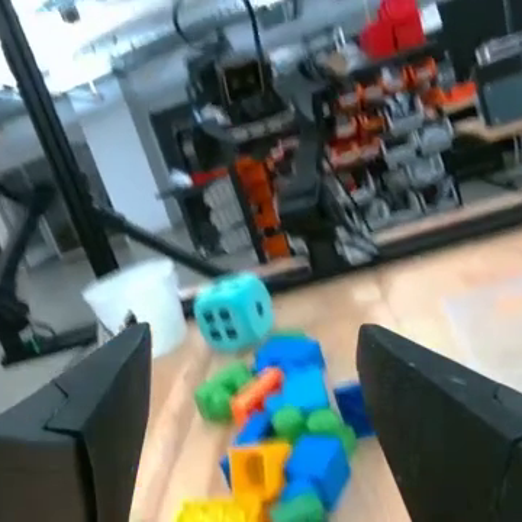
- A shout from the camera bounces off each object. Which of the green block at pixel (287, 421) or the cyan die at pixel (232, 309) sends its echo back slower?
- the cyan die
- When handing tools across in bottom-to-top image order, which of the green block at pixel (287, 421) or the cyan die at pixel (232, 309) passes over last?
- the cyan die
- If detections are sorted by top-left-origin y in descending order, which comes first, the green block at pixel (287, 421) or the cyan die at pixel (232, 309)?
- the green block
